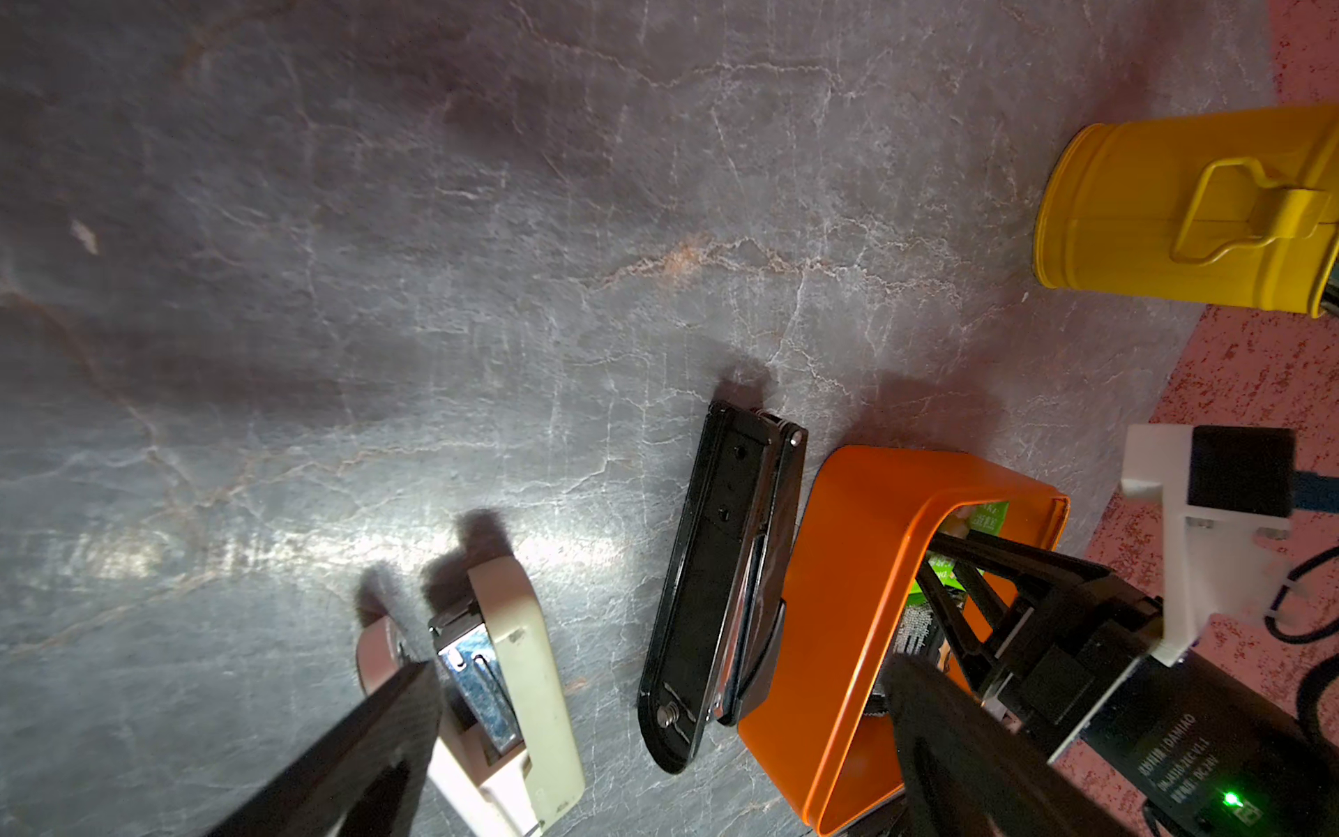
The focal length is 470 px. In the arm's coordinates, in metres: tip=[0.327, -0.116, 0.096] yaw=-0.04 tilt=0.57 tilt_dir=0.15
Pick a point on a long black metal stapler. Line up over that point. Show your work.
Long black metal stapler: pixel (708, 669)
Spot straight below the gripper: (533, 493)
Offset right in the picture: about 0.056 m
Offset up in the picture: about -0.081 m
Picture right, in the arm's axes = (cos(yaw), sin(yaw)) = (cos(-0.04), sin(-0.04)) = (0.999, -0.040)
Picture up, in the arm's axes = (-sin(yaw), cos(yaw)) = (0.040, 0.999)
Move = offset right * picture right + offset up * picture up = 0.056 * (0.999, -0.040) + (-0.081) * (0.040, 0.999) = (0.053, -0.083) m
New position = tip + move = (0.327, -0.116) + (0.053, -0.083) = (0.380, -0.199) m
Distance to move = sqrt(0.053^2 + (-0.083)^2) = 0.098 m
Lined up before moving (within 0.02 m)? 0.098 >= 0.02, so no
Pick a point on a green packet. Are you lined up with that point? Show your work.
Green packet: pixel (987, 518)
Spot straight below the gripper: (533, 493)
Offset right in the picture: about 0.276 m
Offset up in the picture: about -0.084 m
Picture right, in the arm's axes = (cos(yaw), sin(yaw)) = (cos(-0.04), sin(-0.04)) = (0.999, -0.040)
Picture up, in the arm's axes = (-sin(yaw), cos(yaw)) = (0.040, 0.999)
Move = offset right * picture right + offset up * picture up = 0.276 * (0.999, -0.040) + (-0.084) * (0.040, 0.999) = (0.272, -0.095) m
New position = tip + move = (0.327, -0.116) + (0.272, -0.095) = (0.599, -0.211) m
Distance to move = sqrt(0.272^2 + (-0.095)^2) = 0.288 m
Lined up (within 0.02 m)? 0.288 >= 0.02, so no
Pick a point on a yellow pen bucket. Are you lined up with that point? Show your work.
Yellow pen bucket: pixel (1192, 207)
Spot straight below the gripper: (533, 493)
Offset right in the picture: about 0.311 m
Offset up in the picture: about 0.087 m
Picture right, in the arm's axes = (cos(yaw), sin(yaw)) = (cos(-0.04), sin(-0.04)) = (0.999, -0.040)
Picture up, in the arm's axes = (-sin(yaw), cos(yaw)) = (0.040, 0.999)
Move = offset right * picture right + offset up * picture up = 0.311 * (0.999, -0.040) + 0.087 * (0.040, 0.999) = (0.314, 0.074) m
New position = tip + move = (0.327, -0.116) + (0.314, 0.074) = (0.641, -0.042) m
Distance to move = sqrt(0.314^2 + 0.074^2) = 0.323 m
Lined up (within 0.02 m)? 0.323 >= 0.02, so no
